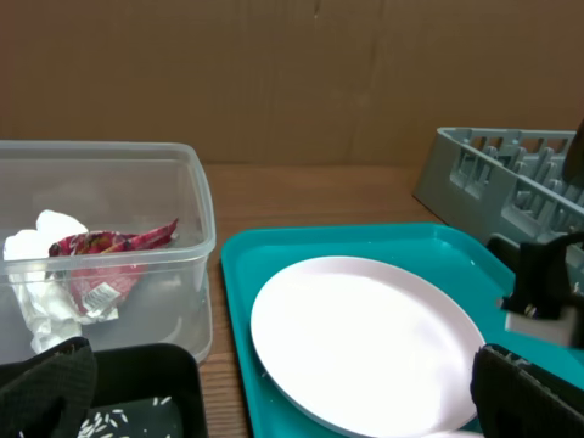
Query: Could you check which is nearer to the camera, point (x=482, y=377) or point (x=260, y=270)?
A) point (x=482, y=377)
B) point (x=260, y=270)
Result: A)
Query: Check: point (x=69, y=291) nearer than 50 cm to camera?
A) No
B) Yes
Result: B)
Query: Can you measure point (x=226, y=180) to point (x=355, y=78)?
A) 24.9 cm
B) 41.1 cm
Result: A)
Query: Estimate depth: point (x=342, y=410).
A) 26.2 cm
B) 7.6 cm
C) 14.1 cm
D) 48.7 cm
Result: A)
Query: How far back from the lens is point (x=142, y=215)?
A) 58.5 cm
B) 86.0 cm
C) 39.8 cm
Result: C)
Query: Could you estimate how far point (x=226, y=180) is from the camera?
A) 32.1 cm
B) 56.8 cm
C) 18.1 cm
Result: B)
